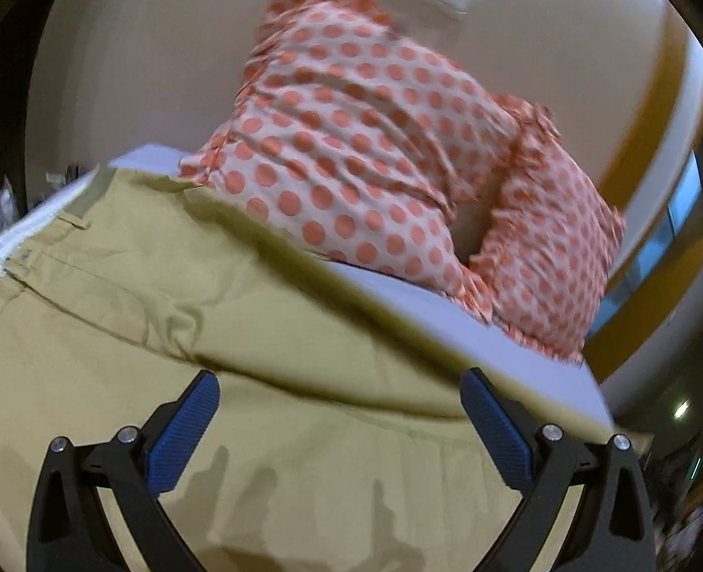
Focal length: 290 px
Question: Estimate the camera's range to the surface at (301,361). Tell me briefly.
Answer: 7.7 inches or so.

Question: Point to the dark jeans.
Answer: I'd need a view that shows the dark jeans, and this one doesn't.

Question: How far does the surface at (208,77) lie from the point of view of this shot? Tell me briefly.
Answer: Approximately 14.1 inches.

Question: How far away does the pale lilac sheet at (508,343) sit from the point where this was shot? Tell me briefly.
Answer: 17.2 inches.

